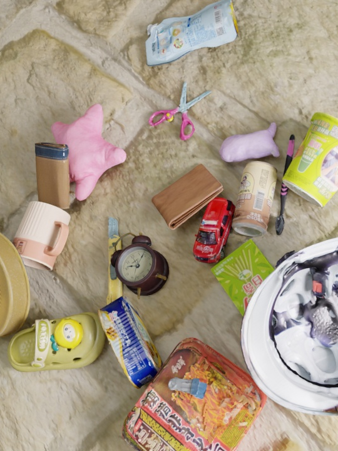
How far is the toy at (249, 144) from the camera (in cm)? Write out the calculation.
Endpoints: (219, 153), (277, 145)
Real size ≈ 10.2 cm
Size in pixels = √((277 - 219)² + (153 - 145)²) = 59 px
Focal length ≈ 570 px
Distance = focal length × real size / size in pixels = 570 × 10.2 / 59 = 98.5 cm
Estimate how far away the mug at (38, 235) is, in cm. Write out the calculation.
Endpoints: (55, 206), (27, 266)
Real size ≈ 11.8 cm
Size in pixels = √((55 - 27)² + (266 - 206)²) = 66 px
Distance = focal length × real size / size in pixels = 570 × 11.8 / 66 = 101.9 cm
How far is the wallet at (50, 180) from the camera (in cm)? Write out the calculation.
Endpoints: (51, 143), (54, 206)
Real size ≈ 11.5 cm
Size in pixels = √((54 - 51)² + (206 - 143)²) = 63 px
Distance = focal length × real size / size in pixels = 570 × 11.5 / 63 = 104.0 cm
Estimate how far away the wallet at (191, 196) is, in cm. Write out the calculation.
Endpoints: (161, 215), (215, 177)
Real size ≈ 11.5 cm
Size in pixels = √((215 - 161)² + (215 - 177)²) = 66 px
Distance = focal length × real size / size in pixels = 570 × 11.5 / 66 = 99.3 cm
